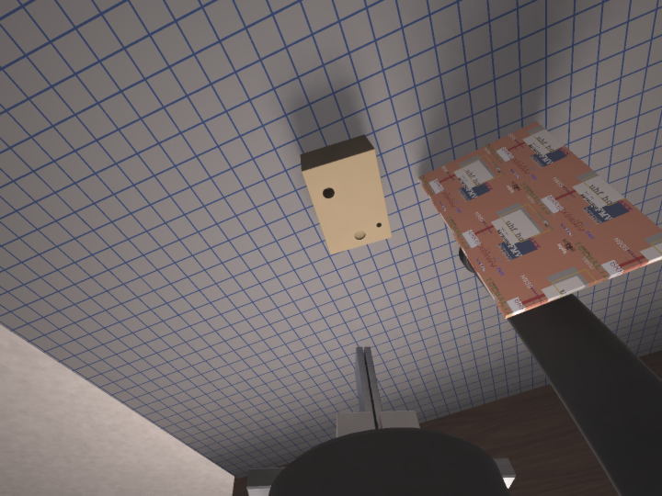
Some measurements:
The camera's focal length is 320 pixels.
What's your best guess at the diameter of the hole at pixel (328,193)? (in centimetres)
1.4
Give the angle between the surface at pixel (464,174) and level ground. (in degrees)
70
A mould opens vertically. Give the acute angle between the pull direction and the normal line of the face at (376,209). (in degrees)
0
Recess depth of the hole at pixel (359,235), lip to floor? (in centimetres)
0.4
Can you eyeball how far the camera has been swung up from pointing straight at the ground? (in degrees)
35
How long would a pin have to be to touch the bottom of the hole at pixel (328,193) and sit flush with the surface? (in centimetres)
2.8
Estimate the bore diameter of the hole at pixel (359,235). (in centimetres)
1.5
